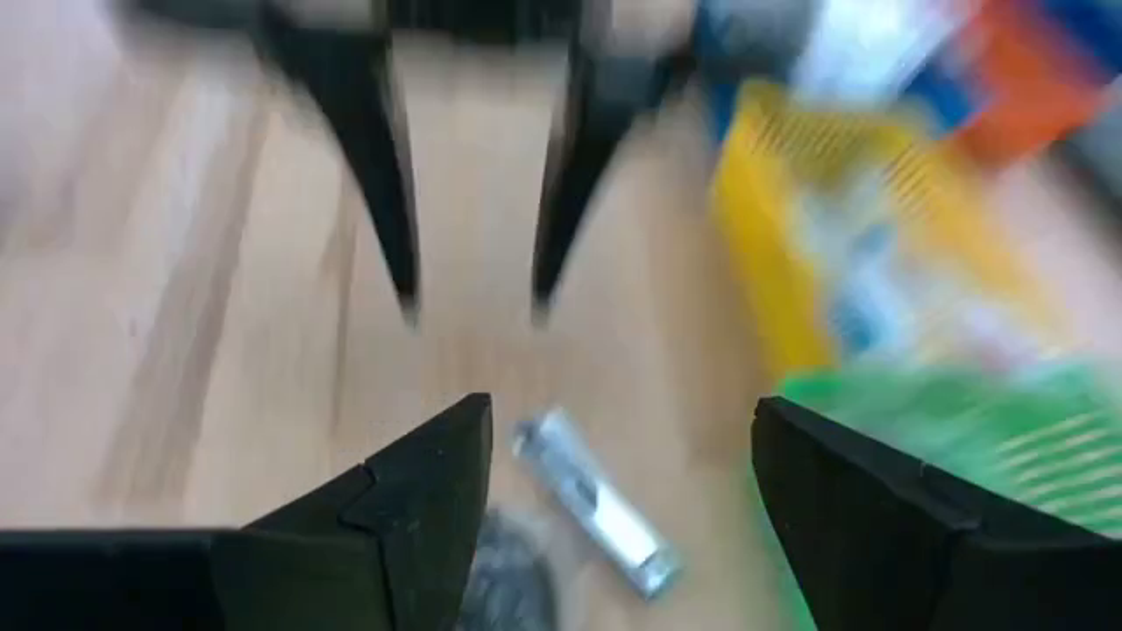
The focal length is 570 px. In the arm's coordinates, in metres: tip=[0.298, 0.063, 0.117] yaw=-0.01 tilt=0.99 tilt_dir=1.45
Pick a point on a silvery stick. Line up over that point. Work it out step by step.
Silvery stick: at (595, 500)
Going straight down, the gripper lands at: (541, 560)
Gap right in the picture ≈ 0.019 m
Gap up in the picture ≈ 0.021 m
Picture right, in the arm's axes = (cos(yaw), sin(yaw)) = (cos(-0.01), sin(-0.01)) = (1.000, -0.010)
Picture up, in the arm's axes = (-sin(yaw), cos(yaw)) = (0.010, 1.000)
Move = gap right · picture right + gap up · picture up = 0.019 · (1.000, -0.010) + 0.021 · (0.010, 1.000) = (0.019, 0.021) m
Goal = tip + move = (0.298, 0.063) + (0.019, 0.021) = (0.317, 0.084) m
Distance to move = √(0.019² + 0.021²) = 0.028 m
Lined up already (within 0.02 m)? 0.028 ≥ 0.02, so no
